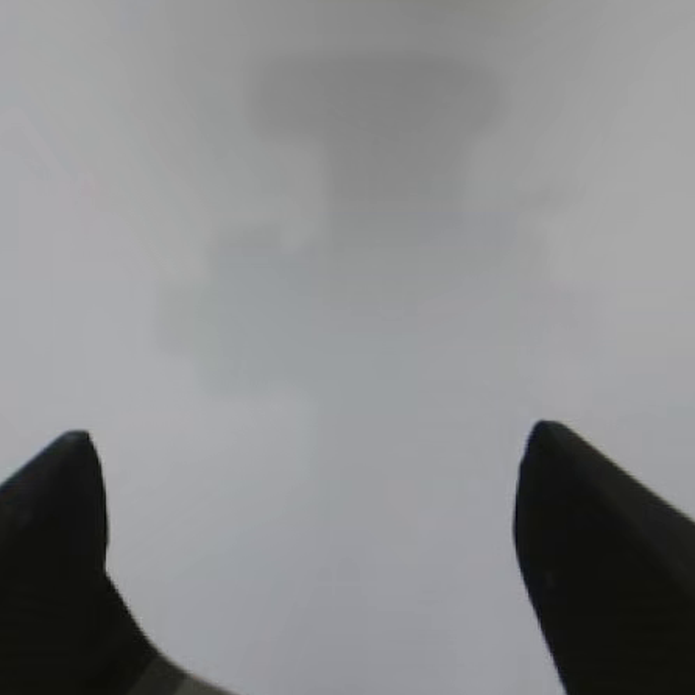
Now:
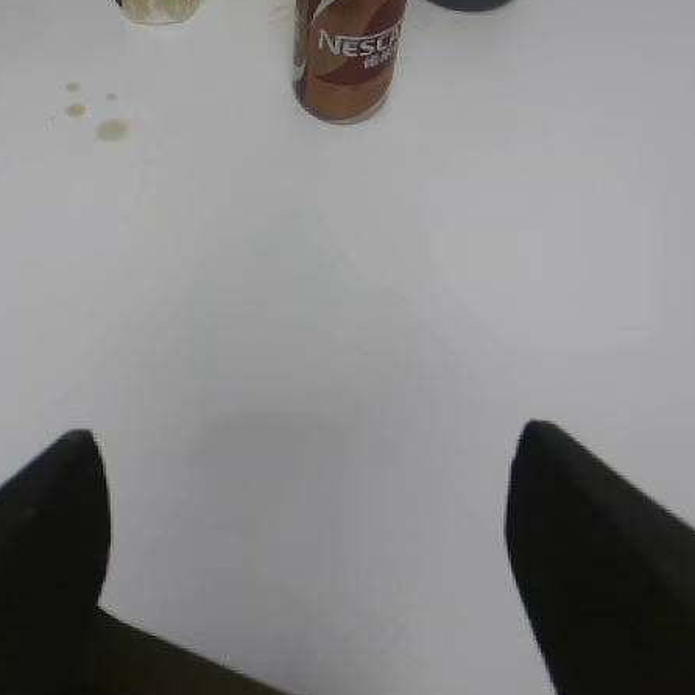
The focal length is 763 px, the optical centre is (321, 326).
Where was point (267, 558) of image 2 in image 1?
[363, 633]
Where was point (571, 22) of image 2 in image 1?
out of view
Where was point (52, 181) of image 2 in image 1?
[68, 65]
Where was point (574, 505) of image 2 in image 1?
on the gripper
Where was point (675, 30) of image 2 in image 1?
out of view
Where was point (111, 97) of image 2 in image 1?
out of view
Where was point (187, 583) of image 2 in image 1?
[266, 656]
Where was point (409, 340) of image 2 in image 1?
[572, 341]
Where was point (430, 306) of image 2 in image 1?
[610, 288]
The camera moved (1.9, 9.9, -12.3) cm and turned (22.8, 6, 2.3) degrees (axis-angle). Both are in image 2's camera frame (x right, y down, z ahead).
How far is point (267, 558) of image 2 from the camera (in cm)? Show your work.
In image 1: (363, 633)
Lens distortion: small
Without the rotation = (363, 633) rotated by (-22.8, -6, -2.3) degrees = (306, 1080)
Shift in y = 1080 − 558 = 522 px
Pixels from centre = 1080 − 326 = 754 px
Depth = (focal length × move down − pixels from centre × move ahead) ÷ shift = (763 × 9.9 − 754 × (-12.3)) ÷ 522 = (7553.7 − (-9274.2)) ÷ 522 = 16827.9 ÷ 522 = 32.2 cm
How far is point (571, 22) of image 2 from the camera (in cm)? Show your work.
In image 1: out of view, so can't triangulate
Depth ≈ 48.2 cm
